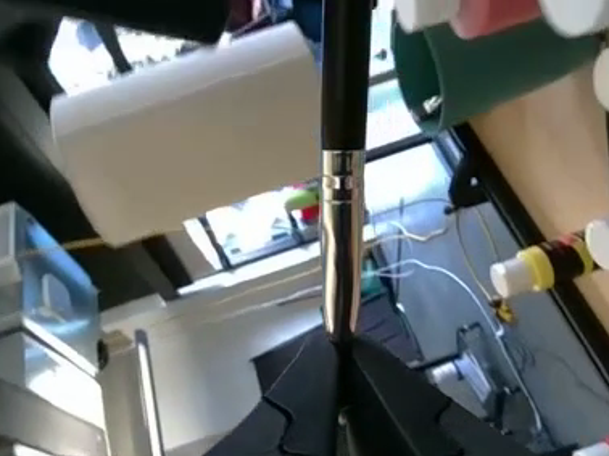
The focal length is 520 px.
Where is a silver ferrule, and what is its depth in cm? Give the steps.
Pixel: (342, 161)
Opposite edges: (338, 340), (343, 150)
Apparent size = sqrt((343 - 338)^2 + (340 - 150)^2) = 190 px
True size: about 3.5 cm
Depth = focal length * true size / apparent size = 520 * 3.5 / 190 = 9.6 cm
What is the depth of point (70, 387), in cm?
366.4
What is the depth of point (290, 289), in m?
5.212
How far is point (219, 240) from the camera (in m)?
5.183
